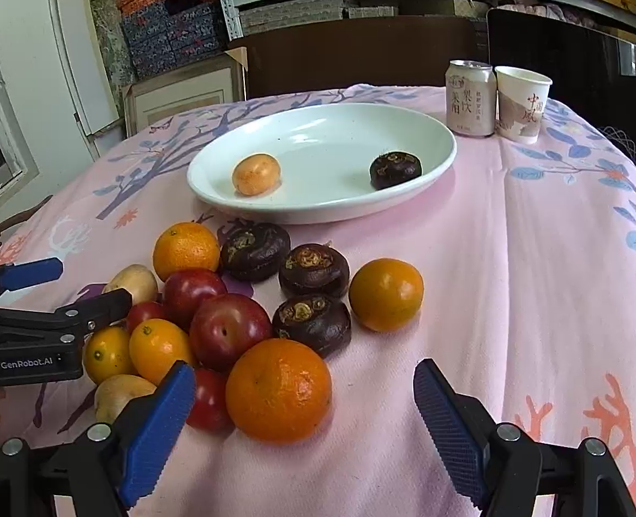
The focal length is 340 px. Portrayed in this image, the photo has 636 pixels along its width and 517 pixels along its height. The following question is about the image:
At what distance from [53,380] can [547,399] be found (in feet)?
0.749

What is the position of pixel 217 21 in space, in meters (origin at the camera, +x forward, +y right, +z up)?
(1.089, -0.401, 0.986)

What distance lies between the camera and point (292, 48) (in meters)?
1.040

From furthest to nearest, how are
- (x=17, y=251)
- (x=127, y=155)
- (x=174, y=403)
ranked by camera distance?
1. (x=127, y=155)
2. (x=17, y=251)
3. (x=174, y=403)

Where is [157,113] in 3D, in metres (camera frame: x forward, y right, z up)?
(1.250, -0.690, 0.640)

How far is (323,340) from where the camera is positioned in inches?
6.19

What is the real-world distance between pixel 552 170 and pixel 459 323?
0.228 metres

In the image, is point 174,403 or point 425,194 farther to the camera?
point 425,194

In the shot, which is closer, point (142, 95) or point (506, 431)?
point (506, 431)

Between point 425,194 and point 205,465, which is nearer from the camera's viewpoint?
point 205,465

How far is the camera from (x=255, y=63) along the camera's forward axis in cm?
109.5

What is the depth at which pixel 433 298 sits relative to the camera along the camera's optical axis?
18.6 cm

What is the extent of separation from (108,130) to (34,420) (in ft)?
5.123

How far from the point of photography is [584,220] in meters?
0.204

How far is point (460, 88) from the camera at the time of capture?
33.2cm

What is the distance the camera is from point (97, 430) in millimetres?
65

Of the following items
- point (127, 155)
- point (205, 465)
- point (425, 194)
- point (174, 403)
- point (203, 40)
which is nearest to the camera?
point (174, 403)

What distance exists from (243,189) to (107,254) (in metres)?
0.149

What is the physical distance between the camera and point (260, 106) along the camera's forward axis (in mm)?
555

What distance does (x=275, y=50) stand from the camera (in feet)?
3.465

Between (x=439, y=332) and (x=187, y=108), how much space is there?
4.492 feet

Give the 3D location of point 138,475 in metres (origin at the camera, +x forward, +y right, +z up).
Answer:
(0.060, -0.043, -0.052)

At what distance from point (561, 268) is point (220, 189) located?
28.9 cm
